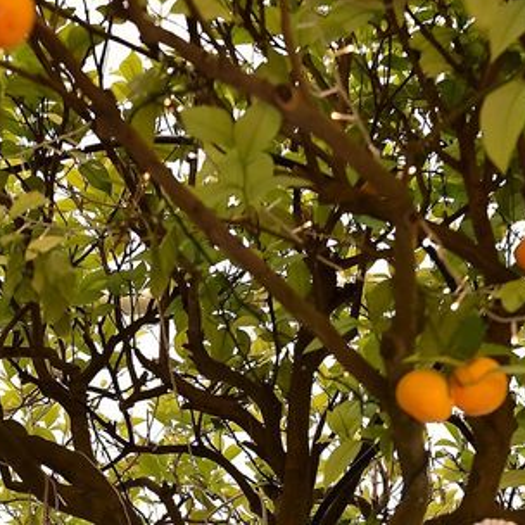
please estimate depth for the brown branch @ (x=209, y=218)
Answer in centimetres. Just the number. 185.7
